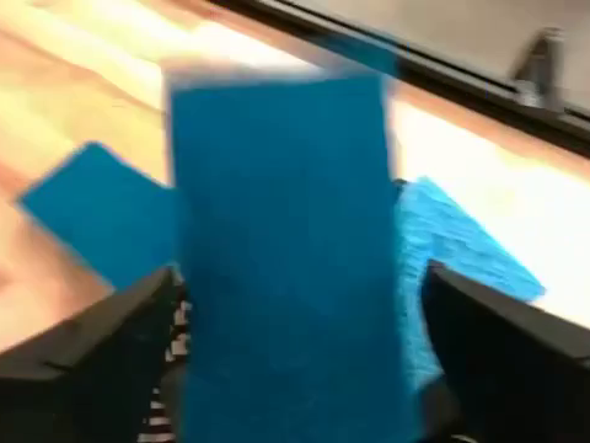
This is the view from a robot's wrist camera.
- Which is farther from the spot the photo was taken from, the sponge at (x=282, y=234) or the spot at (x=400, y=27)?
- The spot at (x=400, y=27).
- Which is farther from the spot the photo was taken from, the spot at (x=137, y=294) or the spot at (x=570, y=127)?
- The spot at (x=570, y=127).
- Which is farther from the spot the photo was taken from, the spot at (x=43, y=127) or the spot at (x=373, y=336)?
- The spot at (x=43, y=127).
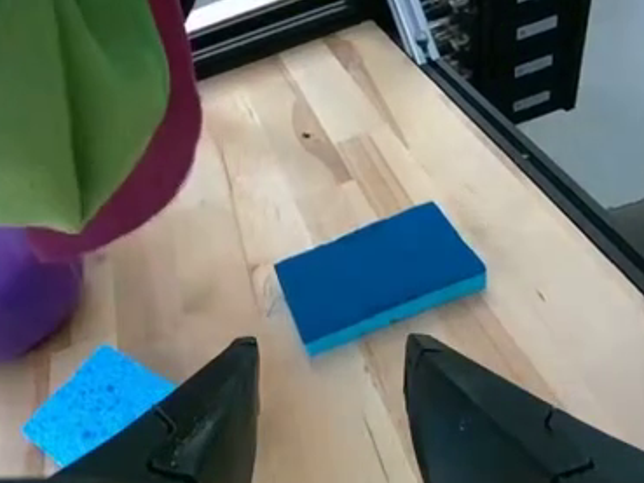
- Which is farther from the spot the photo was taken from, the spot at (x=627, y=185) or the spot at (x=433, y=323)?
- The spot at (x=627, y=185).
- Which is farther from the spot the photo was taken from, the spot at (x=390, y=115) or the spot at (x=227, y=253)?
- The spot at (x=390, y=115).
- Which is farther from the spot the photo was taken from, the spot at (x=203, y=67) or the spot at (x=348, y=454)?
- The spot at (x=203, y=67).
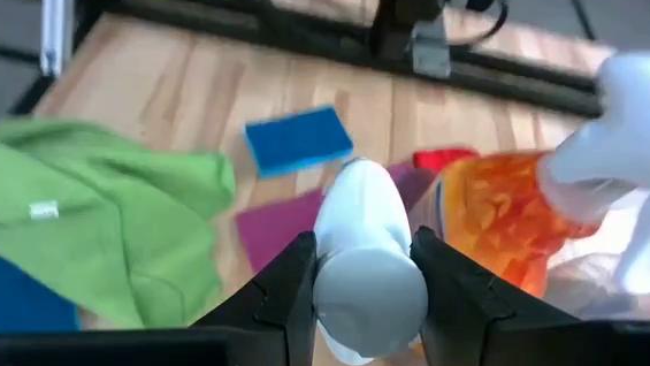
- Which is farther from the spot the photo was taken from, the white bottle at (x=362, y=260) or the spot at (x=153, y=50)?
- The spot at (x=153, y=50).
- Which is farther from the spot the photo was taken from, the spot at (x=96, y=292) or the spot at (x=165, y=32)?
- The spot at (x=165, y=32).
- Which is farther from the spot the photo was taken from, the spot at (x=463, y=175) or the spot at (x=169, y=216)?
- The spot at (x=169, y=216).
